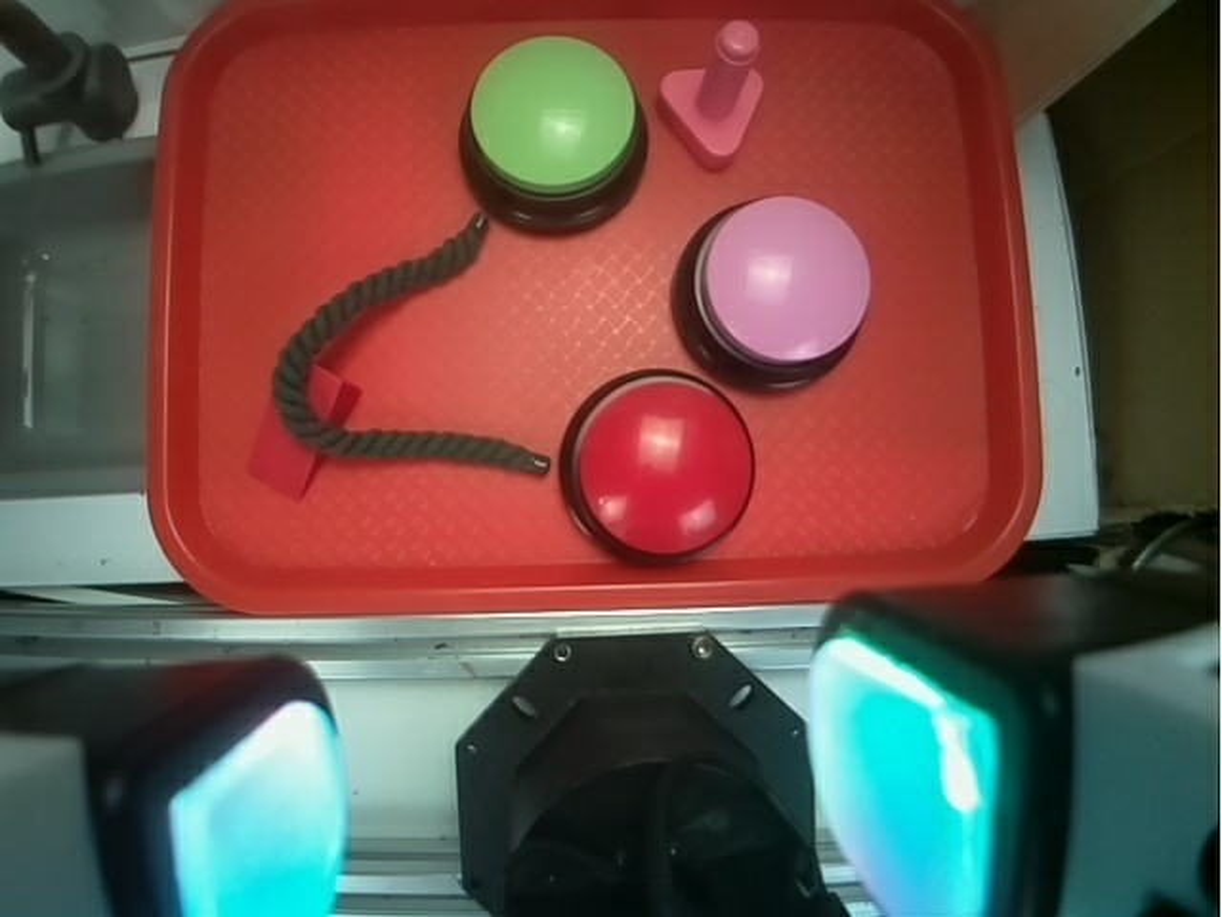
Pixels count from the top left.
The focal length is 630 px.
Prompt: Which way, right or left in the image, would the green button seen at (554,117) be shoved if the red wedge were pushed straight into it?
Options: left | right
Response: right

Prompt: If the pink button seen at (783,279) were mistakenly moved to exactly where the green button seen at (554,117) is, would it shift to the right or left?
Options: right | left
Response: left

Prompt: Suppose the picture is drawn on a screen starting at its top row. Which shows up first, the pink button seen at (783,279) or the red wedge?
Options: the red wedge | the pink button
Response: the pink button

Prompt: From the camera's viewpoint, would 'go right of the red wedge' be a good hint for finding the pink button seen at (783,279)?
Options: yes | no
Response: yes

